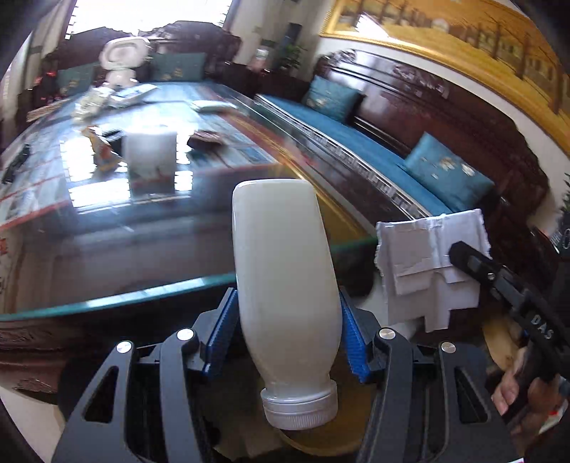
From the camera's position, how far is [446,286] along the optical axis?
0.125m

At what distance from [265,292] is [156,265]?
0.121m

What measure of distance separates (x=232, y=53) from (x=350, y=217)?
7.802 feet

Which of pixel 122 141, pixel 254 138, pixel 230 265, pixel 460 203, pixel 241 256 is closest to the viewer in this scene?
pixel 241 256

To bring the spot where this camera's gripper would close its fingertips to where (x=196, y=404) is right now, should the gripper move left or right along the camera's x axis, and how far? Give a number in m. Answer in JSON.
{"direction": "left", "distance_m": 0.026}

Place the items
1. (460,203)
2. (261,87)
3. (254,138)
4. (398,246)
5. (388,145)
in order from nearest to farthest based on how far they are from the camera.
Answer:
(398,246) → (254,138) → (460,203) → (388,145) → (261,87)

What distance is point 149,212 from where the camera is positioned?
200mm

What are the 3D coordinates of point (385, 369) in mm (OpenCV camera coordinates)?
(33, 43, 57)

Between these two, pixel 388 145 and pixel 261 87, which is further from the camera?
pixel 261 87

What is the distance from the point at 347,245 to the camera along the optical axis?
0.261 m

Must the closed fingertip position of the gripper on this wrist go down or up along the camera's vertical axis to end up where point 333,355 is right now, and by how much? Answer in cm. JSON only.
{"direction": "down", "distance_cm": 2.2}

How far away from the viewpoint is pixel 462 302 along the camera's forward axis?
0.119 m

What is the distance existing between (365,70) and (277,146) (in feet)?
5.097

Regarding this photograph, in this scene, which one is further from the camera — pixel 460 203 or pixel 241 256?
pixel 460 203

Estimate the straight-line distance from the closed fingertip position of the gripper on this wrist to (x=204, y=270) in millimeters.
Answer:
82

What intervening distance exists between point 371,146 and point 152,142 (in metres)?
1.283

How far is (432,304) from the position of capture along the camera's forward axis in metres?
0.128

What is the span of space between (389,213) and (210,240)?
31.8cm

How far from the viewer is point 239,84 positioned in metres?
1.477

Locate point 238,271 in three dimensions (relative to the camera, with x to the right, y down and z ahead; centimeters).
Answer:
(-2.2, 1.6, 10.1)

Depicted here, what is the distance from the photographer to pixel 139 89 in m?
0.478

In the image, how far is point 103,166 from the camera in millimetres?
216

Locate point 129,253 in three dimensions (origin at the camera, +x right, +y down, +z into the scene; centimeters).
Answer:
(-13.9, 1.4, 15.8)

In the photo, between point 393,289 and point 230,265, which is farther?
point 230,265

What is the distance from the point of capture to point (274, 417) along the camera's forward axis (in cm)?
8.0

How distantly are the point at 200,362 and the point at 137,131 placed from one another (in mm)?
289

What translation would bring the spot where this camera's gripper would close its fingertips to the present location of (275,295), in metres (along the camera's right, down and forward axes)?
(-0.005, -0.009, -0.035)
